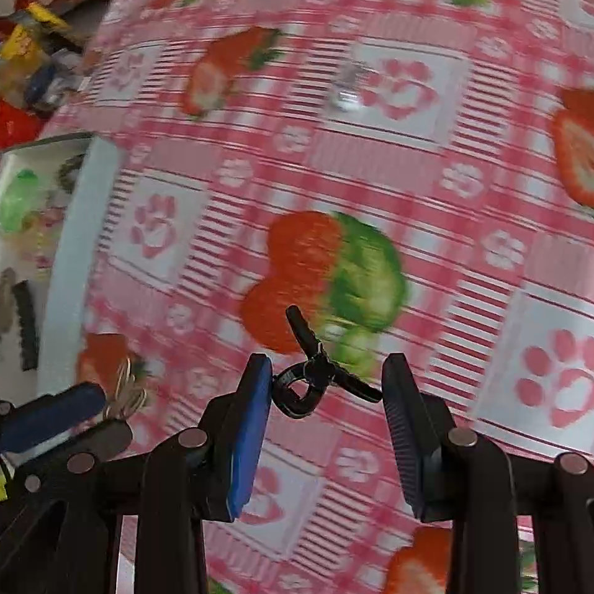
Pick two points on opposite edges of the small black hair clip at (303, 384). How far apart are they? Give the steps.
True size ≈ 2.4 cm
Endpoints: (278, 409), (329, 359)
Size in the image = √((329 - 278)² + (409 - 359)²) = 71 px
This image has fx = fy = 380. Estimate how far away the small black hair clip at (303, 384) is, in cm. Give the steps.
Depth = focal length · true size / size in the image = 380 · 2.4 / 71 = 12.8 cm
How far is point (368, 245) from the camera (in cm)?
18.9
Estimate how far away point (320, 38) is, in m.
0.223
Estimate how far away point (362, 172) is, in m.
0.197
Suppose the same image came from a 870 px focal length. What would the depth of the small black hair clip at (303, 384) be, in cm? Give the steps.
Depth = focal length · true size / size in the image = 870 · 2.4 / 71 = 29.4 cm
